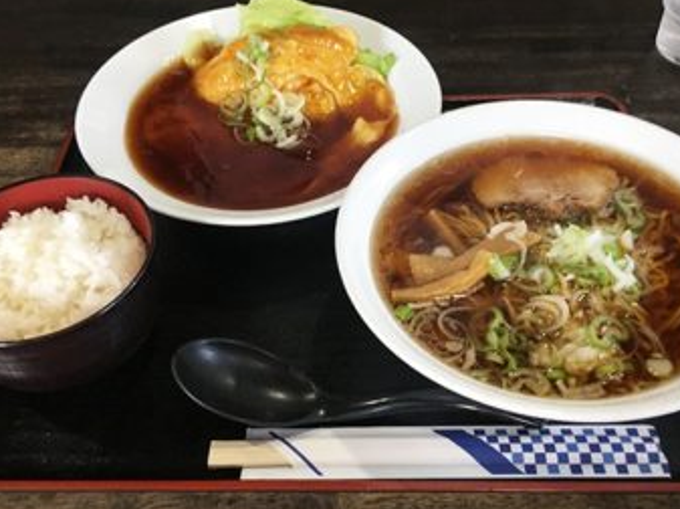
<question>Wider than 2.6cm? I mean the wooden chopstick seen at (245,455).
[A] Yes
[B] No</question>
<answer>[B]</answer>
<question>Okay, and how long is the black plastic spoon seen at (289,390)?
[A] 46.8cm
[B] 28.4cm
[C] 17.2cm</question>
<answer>[C]</answer>
